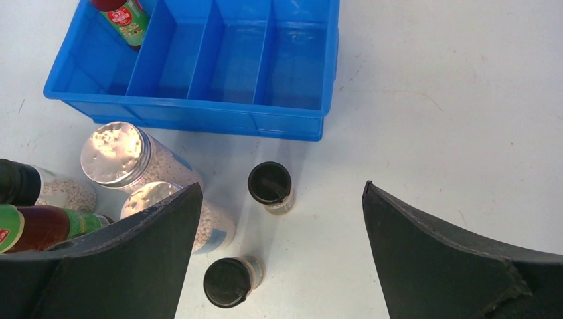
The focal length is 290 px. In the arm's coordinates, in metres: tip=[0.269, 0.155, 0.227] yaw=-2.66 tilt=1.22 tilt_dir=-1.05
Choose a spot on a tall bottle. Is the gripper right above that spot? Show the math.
Tall bottle: pixel (38, 226)
Going straight down, the gripper lands at: (300, 229)
Gap right in the image ~ -0.234 m
Gap up in the image ~ -0.007 m
Image right, in the arm's axes = (cos(yaw), sin(yaw)) = (cos(-2.66), sin(-2.66)) = (-0.886, -0.463)
Image up, in the arm's axes = (-sin(yaw), cos(yaw)) = (0.463, -0.886)
Move = gap right * image right + gap up * image up = -0.234 * (-0.886, -0.463) + (-0.007) * (0.463, -0.886) = (0.204, 0.115) m
New position = tip + move = (0.269, 0.155) + (0.204, 0.115) = (0.473, 0.270) m
Distance to move = sqrt(0.204**2 + 0.115**2) = 0.234 m
Lined up (within 0.02 m)? 0.234 >= 0.02, so no
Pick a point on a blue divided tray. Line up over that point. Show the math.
Blue divided tray: pixel (229, 73)
Going straight down, the gripper lands at: (300, 229)
Gap right in the image ~ -0.101 m
Gap up in the image ~ 0.227 m
Image right, in the arm's axes = (cos(yaw), sin(yaw)) = (cos(-2.66), sin(-2.66)) = (-0.886, -0.463)
Image up, in the arm's axes = (-sin(yaw), cos(yaw)) = (0.463, -0.886)
Move = gap right * image right + gap up * image up = -0.101 * (-0.886, -0.463) + 0.227 * (0.463, -0.886) = (0.195, -0.154) m
New position = tip + move = (0.269, 0.155) + (0.195, -0.154) = (0.464, 0.001) m
Distance to move = sqrt(0.195**2 + (-0.154)**2) = 0.248 m
Already lined up (within 0.02 m)? 0.248 >= 0.02, so no
